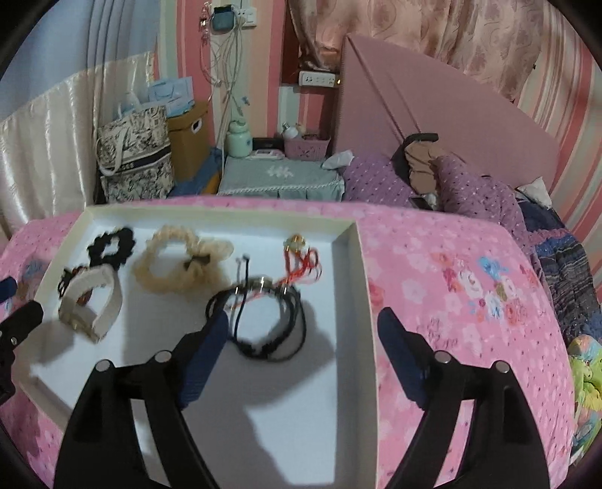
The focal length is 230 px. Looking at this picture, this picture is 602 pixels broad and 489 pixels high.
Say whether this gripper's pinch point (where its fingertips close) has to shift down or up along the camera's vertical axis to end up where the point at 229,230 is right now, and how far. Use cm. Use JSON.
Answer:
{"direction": "up", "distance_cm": 5.3}

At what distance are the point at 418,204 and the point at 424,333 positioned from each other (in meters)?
0.670

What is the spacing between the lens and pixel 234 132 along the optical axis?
33.41 inches

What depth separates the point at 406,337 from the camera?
3.33 inches

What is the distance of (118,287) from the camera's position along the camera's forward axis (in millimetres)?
164

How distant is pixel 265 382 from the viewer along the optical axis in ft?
0.476

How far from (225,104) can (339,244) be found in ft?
3.020

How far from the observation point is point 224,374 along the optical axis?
0.145m

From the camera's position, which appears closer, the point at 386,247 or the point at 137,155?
the point at 386,247

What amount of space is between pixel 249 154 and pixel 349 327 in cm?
92.6

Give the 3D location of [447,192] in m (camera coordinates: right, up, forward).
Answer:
(0.512, 0.193, 0.681)

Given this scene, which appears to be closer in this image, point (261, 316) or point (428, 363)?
point (428, 363)

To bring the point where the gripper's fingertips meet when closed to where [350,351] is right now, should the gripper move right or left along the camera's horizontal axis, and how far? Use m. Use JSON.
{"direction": "right", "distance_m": 0.036}

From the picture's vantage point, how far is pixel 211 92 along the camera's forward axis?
0.764 m

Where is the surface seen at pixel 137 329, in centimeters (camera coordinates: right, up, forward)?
(-14.1, -7.1, 15.4)

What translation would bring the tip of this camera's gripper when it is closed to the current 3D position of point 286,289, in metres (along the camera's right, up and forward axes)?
(-0.014, 0.002, 0.059)

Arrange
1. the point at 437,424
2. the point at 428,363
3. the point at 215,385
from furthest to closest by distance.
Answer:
the point at 215,385, the point at 428,363, the point at 437,424

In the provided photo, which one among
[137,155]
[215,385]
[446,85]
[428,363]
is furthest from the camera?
[446,85]

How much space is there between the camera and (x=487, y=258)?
23.8 centimetres

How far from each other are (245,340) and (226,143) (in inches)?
39.03

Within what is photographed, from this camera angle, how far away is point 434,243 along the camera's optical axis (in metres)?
0.239

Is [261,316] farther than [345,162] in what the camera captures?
No

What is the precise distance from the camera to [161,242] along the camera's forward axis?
0.576ft

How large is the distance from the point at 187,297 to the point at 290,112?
947 millimetres

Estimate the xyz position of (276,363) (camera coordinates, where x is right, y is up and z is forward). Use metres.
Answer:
(-0.018, -0.086, 0.155)

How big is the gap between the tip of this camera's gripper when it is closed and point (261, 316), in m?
0.062

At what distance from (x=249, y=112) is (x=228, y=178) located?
329 millimetres
